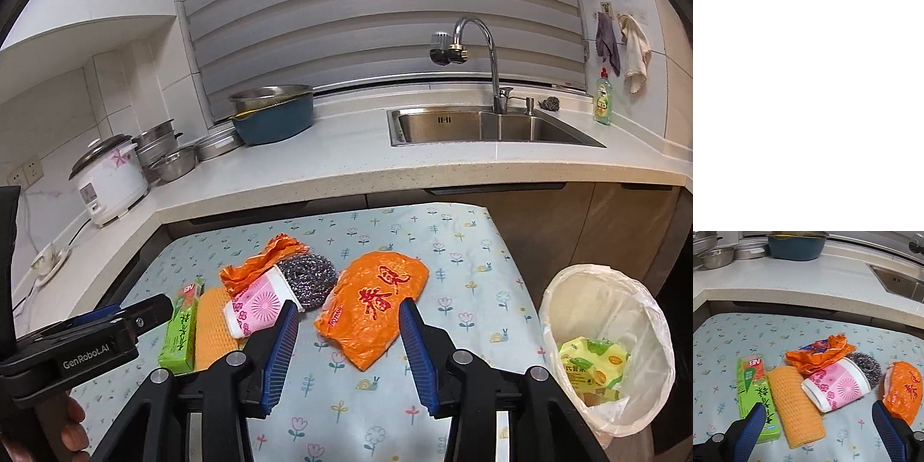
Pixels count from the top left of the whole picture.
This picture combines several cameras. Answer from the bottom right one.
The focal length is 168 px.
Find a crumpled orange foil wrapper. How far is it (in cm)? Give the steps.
Position in the image: (820, 356)
Opposite edges: (793, 366), (847, 339)
Span in pixels = √((847 − 793)² + (366 − 339)²) = 60 px
Physical span ≈ 10.6 cm
Distance from the camera = focal length × physical span / span in pixels = 168 × 10.6 / 60 = 29.7 cm
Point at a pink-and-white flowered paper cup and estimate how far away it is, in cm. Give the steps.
Position in the image: (839, 386)
Opposite edges: (810, 399), (862, 372)
Span in pixels = √((862 − 810)² + (399 − 372)²) = 59 px
Physical span ≈ 9.3 cm
Distance from the camera = focal length × physical span / span in pixels = 168 × 9.3 / 59 = 26.5 cm
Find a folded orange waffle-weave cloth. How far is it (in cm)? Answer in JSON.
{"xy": [797, 408], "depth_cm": 23.1}
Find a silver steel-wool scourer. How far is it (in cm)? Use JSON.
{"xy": [867, 368], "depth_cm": 27.4}
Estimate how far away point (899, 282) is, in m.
0.790
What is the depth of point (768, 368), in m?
0.304
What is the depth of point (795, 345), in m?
0.357
